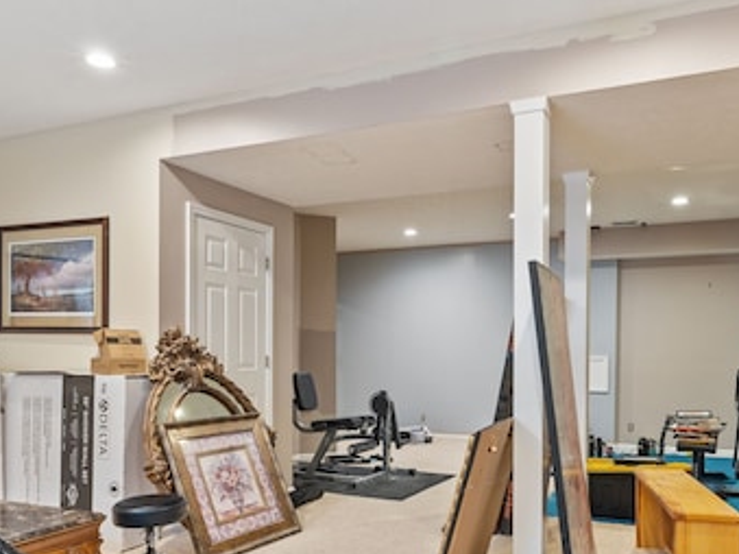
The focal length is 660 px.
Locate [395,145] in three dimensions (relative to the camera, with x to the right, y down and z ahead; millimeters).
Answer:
(167, -767, 4033)

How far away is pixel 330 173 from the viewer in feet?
15.3

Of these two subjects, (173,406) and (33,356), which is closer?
(173,406)

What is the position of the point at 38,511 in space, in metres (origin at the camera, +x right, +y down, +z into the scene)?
(-1.34, 0.96, 2.71)

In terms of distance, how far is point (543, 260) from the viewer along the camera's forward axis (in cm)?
314

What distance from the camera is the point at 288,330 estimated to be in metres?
5.62

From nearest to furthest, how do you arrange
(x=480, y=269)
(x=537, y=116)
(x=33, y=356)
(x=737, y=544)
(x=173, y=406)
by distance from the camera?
(x=737, y=544), (x=537, y=116), (x=173, y=406), (x=33, y=356), (x=480, y=269)

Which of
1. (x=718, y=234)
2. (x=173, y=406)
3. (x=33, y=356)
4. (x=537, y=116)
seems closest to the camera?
(x=537, y=116)

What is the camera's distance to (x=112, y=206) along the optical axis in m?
4.59

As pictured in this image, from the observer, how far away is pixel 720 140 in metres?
3.73

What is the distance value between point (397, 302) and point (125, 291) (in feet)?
17.6

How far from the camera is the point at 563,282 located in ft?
13.6

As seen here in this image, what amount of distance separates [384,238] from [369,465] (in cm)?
332

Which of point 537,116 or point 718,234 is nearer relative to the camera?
point 537,116

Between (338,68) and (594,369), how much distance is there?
5.83 metres

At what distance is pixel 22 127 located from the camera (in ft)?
15.9

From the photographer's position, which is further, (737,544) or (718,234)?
(718,234)

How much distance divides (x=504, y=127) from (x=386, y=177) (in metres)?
1.28

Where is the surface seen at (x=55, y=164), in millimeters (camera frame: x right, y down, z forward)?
(-2154, -753, 4849)

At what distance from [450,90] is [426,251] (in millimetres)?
5867

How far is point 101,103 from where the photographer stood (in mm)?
4399

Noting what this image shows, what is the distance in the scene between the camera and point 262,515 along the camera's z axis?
404cm

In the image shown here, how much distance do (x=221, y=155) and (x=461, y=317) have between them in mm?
5333
